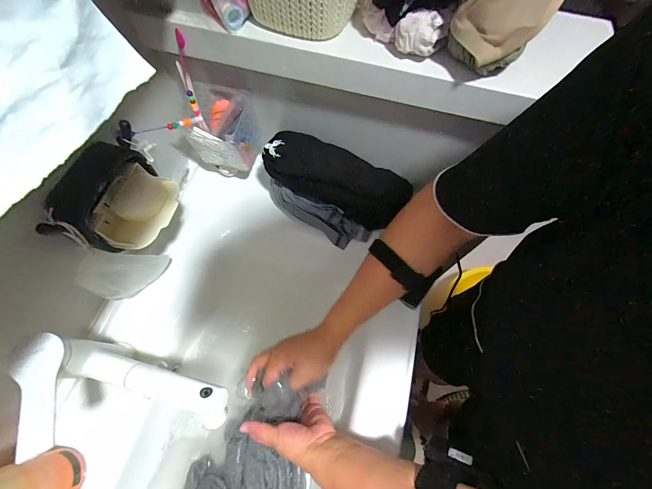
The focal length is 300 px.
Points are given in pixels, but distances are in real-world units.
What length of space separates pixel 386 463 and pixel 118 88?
0.395 m

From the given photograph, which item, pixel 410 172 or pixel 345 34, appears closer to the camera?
pixel 345 34

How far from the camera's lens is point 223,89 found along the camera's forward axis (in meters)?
0.469

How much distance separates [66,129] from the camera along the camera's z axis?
14.8cm

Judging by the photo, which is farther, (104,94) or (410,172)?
(410,172)

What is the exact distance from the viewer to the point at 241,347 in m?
0.551

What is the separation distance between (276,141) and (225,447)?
49.6 cm

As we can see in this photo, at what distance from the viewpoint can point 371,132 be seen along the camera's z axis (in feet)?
1.538

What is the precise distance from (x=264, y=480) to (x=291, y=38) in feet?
1.995

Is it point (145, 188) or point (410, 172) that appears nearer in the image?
point (145, 188)

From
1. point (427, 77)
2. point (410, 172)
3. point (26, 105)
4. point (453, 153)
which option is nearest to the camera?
point (26, 105)

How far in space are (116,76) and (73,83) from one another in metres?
0.023

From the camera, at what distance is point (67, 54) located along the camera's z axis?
0.474 feet

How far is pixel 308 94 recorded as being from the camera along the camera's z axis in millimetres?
426

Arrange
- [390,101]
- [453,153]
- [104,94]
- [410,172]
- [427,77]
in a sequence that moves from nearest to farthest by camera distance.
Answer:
[104,94]
[427,77]
[390,101]
[453,153]
[410,172]

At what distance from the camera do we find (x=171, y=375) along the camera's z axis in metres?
0.319

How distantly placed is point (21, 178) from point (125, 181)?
27.9 cm

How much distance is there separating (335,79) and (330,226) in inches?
8.90

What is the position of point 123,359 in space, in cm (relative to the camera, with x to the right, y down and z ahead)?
(-23.3, 13.3, 34.3)

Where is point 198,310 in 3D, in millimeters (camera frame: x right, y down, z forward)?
(-225, 116, 525)

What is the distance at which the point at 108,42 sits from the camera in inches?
6.27

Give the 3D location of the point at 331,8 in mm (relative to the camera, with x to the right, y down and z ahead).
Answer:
(6, -261, 330)

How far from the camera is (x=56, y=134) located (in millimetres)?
146
